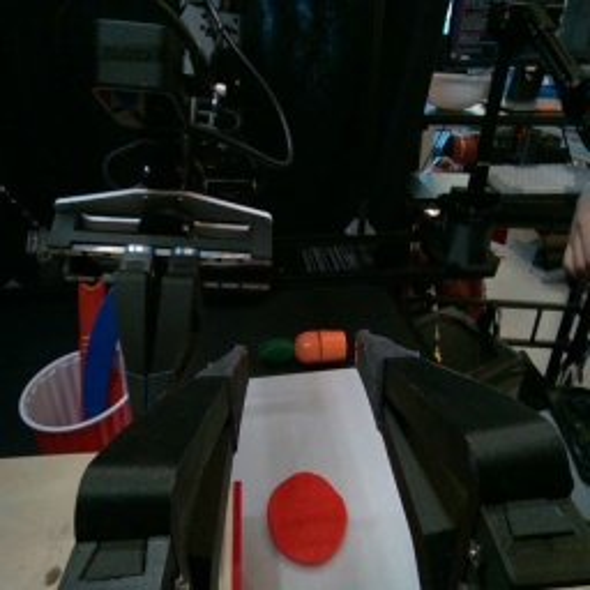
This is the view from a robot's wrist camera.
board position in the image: (346,450)
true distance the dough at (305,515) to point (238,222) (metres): 0.22
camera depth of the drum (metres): not in view
